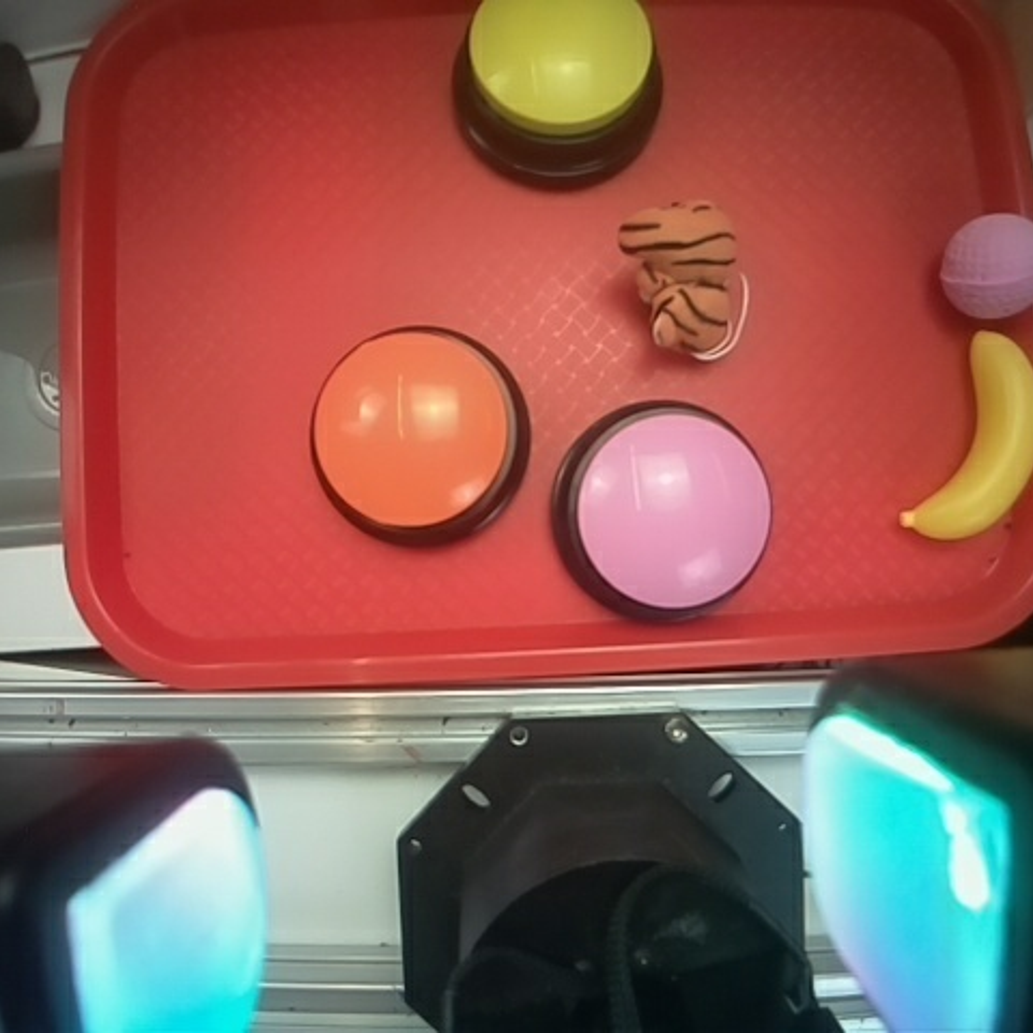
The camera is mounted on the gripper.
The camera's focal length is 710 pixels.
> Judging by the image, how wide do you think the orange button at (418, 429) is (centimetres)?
About 8.0 cm.
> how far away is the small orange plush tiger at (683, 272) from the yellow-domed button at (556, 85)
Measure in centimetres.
The distance is about 8.6 cm.
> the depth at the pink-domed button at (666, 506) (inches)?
That's 10.2 in.
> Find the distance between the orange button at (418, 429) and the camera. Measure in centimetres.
26.0 cm, roughly.
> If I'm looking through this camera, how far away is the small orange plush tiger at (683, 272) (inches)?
Maybe 10.1 in.
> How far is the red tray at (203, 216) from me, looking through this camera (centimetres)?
Depth: 29.3 cm.
